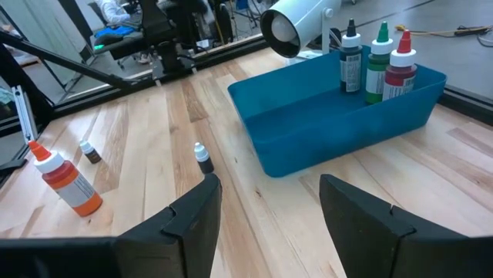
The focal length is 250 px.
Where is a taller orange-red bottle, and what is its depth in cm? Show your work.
Position in the image: (62, 177)
Edges: (28, 142), (95, 209)
Size in pixels = √((95 − 28)² + (209 − 142)²) = 95 px
True size ≈ 11.7 cm
Depth = focal length × true size ÷ size in pixels = 250 × 11.7 ÷ 95 = 30.8 cm
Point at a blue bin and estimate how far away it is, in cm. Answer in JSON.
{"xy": [316, 130], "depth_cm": 28.6}
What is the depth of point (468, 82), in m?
1.942
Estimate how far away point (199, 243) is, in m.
0.072
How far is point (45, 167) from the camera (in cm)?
29.7
